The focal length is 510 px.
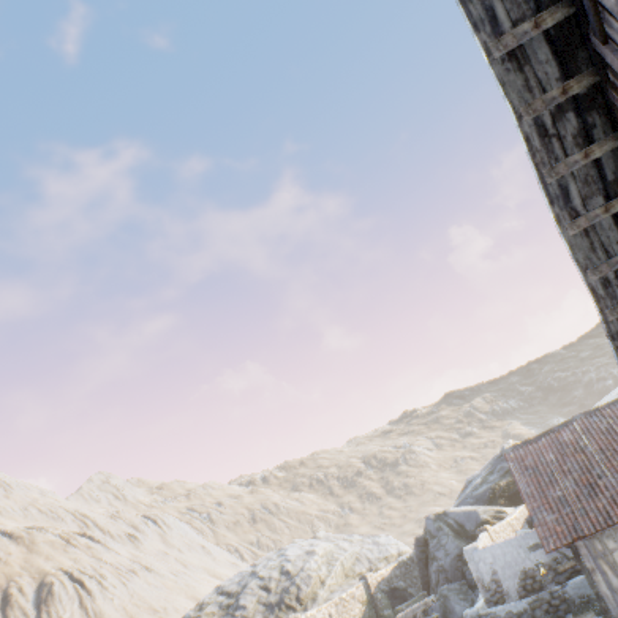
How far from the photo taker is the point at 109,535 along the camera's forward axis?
8884 centimetres

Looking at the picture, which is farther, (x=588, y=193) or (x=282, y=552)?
(x=282, y=552)

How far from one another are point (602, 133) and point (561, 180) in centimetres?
42

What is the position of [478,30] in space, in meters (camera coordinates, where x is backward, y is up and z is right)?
(-2.96, 1.81, 1.10)

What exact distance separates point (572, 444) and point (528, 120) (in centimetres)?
1840

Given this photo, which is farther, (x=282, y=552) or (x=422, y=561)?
(x=282, y=552)

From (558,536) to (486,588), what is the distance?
8.16 metres

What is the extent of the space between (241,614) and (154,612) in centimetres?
3046

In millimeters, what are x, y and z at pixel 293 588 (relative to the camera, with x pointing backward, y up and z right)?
(-38149, -18483, -795)

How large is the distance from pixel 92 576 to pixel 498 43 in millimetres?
74210

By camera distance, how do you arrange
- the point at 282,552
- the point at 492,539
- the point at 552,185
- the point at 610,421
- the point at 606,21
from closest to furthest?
the point at 606,21 < the point at 552,185 < the point at 610,421 < the point at 492,539 < the point at 282,552

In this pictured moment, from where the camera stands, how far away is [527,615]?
71.4ft

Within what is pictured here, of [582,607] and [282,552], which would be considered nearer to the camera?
[582,607]

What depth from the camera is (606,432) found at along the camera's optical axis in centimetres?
1820

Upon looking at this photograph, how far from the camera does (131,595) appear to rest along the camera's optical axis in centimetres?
6487

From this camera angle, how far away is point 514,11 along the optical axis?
290 centimetres

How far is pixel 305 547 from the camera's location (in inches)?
1767

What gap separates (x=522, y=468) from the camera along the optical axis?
19.1m

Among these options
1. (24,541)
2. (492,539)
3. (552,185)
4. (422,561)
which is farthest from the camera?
(24,541)

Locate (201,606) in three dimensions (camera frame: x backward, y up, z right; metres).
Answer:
(-41.10, -20.77, -7.44)

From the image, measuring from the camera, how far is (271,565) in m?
43.2

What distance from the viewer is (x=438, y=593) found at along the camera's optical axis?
31220mm

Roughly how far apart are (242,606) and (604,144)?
40.8 meters
